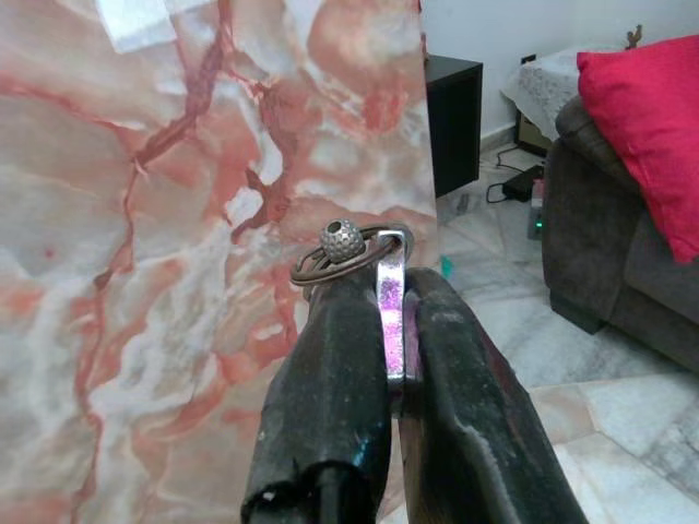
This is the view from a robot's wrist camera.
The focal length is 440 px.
Which one is more in the foreground, point (106,435) or the keys seen at (391,300)?
Answer: The keys seen at (391,300).
Tell me how far into the scene point (256,199) sits, measured from the camera.
Answer: 12.3 in.
How far does point (259,81) sit from the keys seen at (391,300)?
Answer: 9.6 in.
